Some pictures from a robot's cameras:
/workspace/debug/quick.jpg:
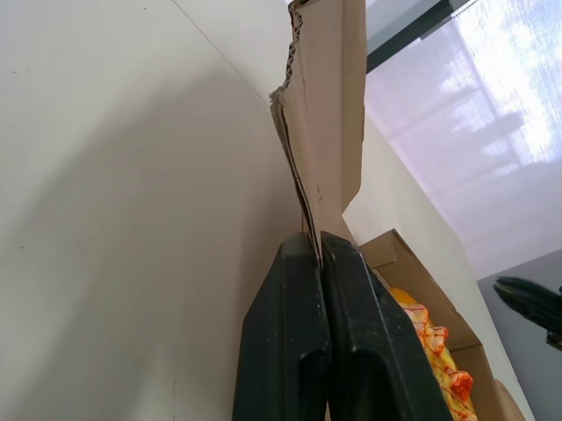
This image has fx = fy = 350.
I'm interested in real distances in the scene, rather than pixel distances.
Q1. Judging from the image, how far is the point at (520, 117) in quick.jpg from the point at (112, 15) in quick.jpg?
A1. Roughly 0.951 m.

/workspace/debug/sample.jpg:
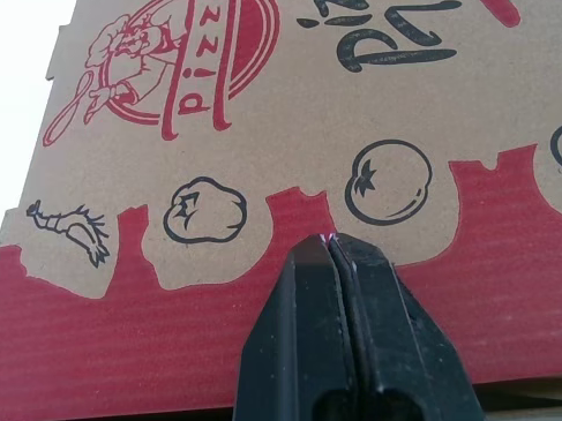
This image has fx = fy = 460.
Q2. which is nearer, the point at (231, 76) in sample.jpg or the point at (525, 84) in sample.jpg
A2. The point at (525, 84) in sample.jpg.

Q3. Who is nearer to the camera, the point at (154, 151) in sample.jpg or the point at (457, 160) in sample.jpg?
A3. The point at (457, 160) in sample.jpg.

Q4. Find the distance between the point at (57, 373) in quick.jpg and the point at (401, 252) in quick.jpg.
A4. Roughly 0.287 m.

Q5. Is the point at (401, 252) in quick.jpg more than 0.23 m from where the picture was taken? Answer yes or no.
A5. Yes.

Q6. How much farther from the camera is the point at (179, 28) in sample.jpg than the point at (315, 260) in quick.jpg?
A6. 0.090 m.

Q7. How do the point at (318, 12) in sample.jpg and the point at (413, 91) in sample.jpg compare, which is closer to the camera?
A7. The point at (413, 91) in sample.jpg.

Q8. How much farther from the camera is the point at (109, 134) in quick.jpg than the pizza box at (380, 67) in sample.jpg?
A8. 0.037 m.

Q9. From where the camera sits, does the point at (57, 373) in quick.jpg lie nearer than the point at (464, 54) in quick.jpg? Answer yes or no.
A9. Yes.

